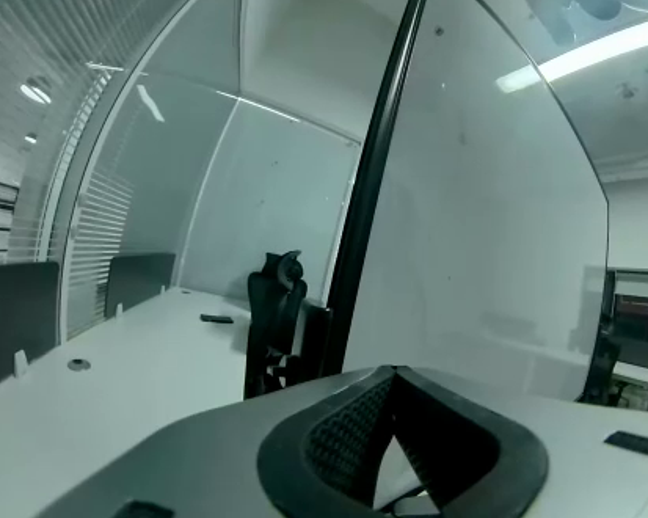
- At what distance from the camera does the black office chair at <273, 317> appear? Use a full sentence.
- From the viewpoint of this photo, the black office chair at <273, 317> is 1274 millimetres away.
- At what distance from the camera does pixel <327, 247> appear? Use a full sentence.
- From the viewpoint of this photo, pixel <327, 247> is 2123 millimetres away.
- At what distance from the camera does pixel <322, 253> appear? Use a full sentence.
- From the viewpoint of this photo, pixel <322, 253> is 2113 millimetres away.
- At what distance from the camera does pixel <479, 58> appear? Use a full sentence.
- From the viewpoint of this photo, pixel <479, 58> is 230 millimetres away.
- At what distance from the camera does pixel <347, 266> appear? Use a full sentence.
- From the viewpoint of this photo, pixel <347, 266> is 187 millimetres away.
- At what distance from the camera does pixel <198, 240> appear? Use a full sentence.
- From the viewpoint of this photo, pixel <198, 240> is 1868 millimetres away.
